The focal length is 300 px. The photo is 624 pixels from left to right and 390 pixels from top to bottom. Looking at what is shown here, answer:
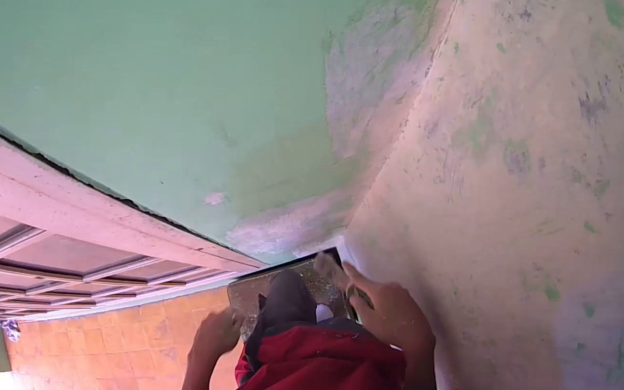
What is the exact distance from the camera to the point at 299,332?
1.739 feet

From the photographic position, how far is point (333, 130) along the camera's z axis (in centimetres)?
28.5

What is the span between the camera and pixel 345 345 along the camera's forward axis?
47.1 cm

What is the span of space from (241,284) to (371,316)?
3.542 feet

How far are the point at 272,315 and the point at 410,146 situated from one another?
1.592 ft

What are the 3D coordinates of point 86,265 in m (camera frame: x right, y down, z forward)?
(-0.478, 0.157, 0.487)

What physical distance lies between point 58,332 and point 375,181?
2.353m

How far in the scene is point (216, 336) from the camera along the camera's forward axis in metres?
0.410

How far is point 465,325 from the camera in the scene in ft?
0.968

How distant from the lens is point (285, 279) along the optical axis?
2.832 feet

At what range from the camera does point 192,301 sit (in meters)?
1.594

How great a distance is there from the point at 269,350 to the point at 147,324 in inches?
58.99

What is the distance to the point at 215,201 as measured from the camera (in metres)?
0.355

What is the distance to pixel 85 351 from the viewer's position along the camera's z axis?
1371 mm

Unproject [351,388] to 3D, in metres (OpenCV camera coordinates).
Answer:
(0.061, 0.254, 0.328)

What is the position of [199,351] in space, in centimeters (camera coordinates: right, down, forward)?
(-16.5, 24.3, 38.4)
